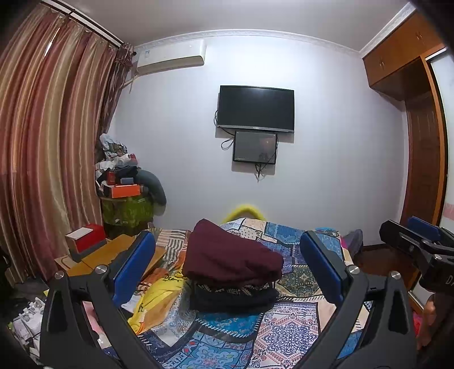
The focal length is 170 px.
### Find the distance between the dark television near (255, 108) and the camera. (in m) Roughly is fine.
1.51 m

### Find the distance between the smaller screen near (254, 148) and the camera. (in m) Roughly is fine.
1.55 m

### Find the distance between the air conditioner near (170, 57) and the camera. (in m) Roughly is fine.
1.44 m

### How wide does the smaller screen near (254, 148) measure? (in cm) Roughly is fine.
40 cm

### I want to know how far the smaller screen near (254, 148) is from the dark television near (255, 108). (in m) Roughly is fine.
0.38 m

